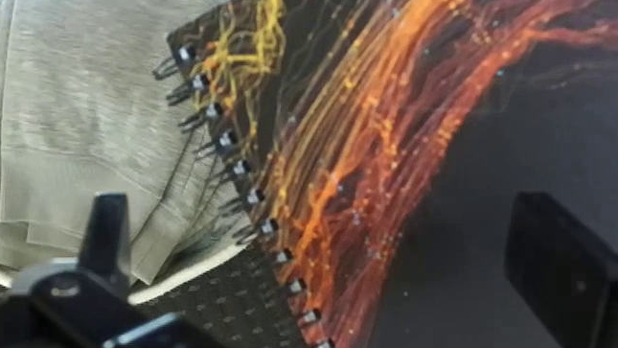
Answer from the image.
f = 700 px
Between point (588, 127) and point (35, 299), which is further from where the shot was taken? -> Point (588, 127).
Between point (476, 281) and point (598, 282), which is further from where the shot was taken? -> Point (476, 281).
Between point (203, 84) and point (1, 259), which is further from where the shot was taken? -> Point (1, 259).
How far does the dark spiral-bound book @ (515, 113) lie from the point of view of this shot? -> 177 millimeters.
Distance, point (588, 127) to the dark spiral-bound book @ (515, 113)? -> 16 millimeters.
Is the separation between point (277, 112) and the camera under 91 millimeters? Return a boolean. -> False
